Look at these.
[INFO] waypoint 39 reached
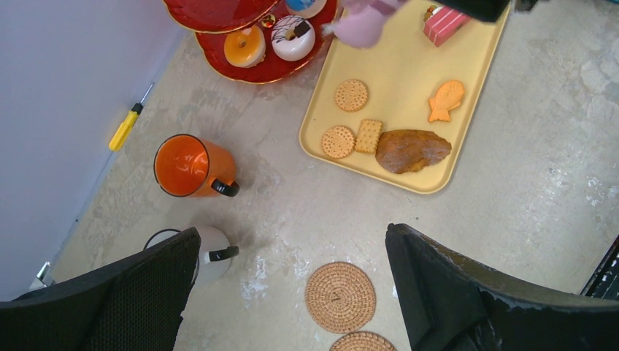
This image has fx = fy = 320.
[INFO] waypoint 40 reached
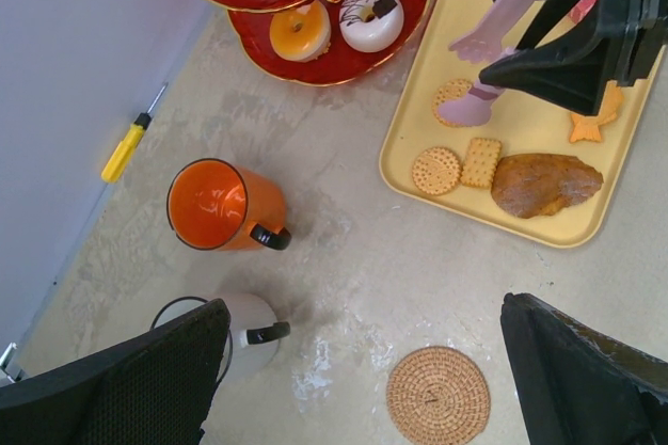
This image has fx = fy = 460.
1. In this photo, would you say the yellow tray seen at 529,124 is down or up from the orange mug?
up
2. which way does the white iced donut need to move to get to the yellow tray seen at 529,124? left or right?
right
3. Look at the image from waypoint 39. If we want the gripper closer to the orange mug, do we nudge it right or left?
left
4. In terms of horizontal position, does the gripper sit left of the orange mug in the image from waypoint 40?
no
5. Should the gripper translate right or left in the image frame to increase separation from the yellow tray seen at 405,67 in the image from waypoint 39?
left
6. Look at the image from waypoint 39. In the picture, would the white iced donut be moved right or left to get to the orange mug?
left
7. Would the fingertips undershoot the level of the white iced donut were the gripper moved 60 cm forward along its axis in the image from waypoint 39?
no
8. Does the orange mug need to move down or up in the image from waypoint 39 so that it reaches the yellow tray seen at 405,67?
up
